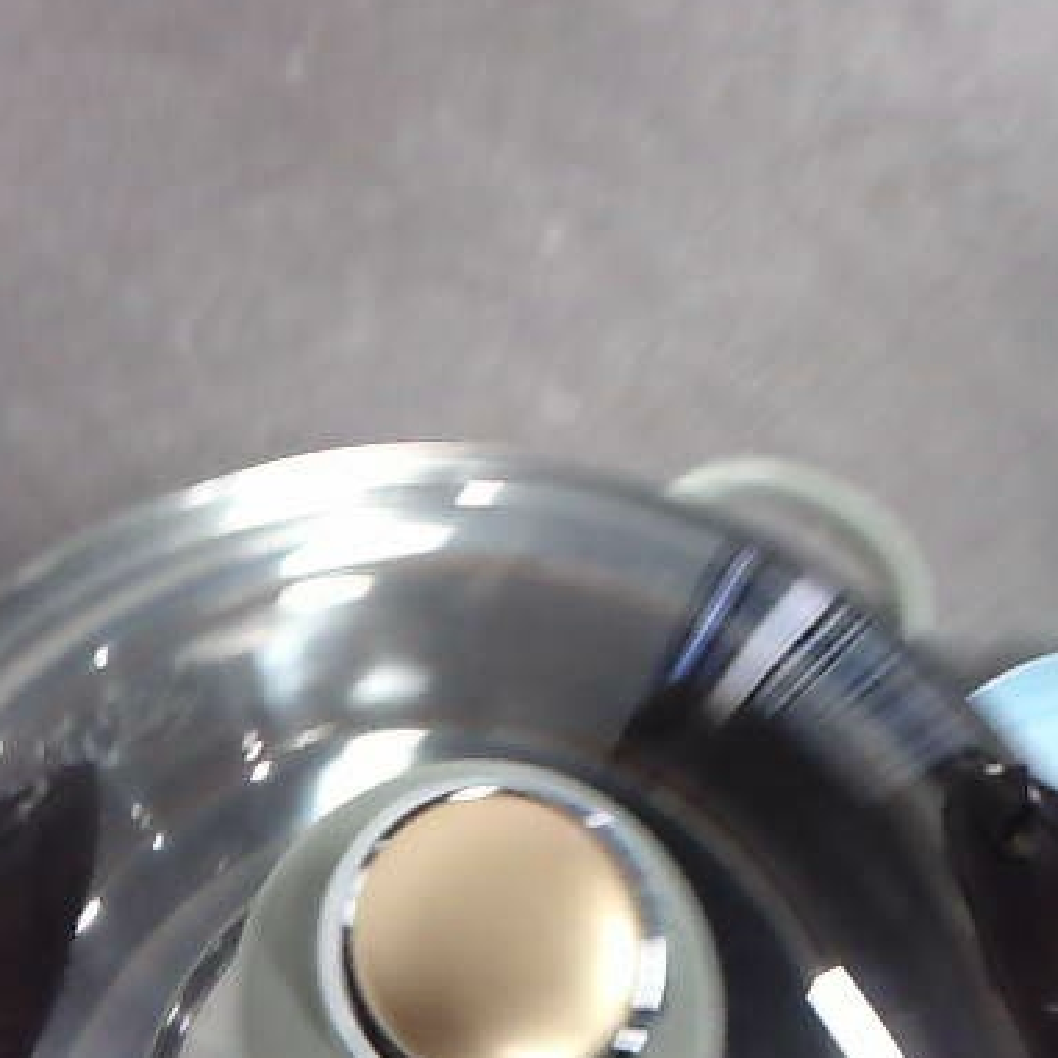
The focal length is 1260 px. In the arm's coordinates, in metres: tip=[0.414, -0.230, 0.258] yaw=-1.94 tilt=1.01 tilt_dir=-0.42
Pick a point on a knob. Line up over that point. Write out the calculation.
Knob: pixel (484, 984)
Where the gripper would land: (501, 949)
Offset right in the picture ≈ -0.002 m
Offset up in the picture ≈ -0.004 m
Picture right, in the arm's axes = (cos(yaw), sin(yaw)) = (cos(-1.94), sin(-1.94)) = (-0.361, -0.933)
Picture up, in the arm's axes = (-sin(yaw), cos(yaw)) = (0.933, -0.361)
Move = offset right · picture right + offset up · picture up = -0.002 · (-0.361, -0.933) + (-0.004) · (0.933, -0.361) = (-0.003, 0.003) m
Target = tip + move = (0.414, -0.230) + (-0.003, 0.003) = (0.411, -0.227) m
Distance to move = √((-0.003)² + 0.003²) = 0.004 m
Lined up to begin with (within 0.02 m)? 0.004 < 0.02, so yes
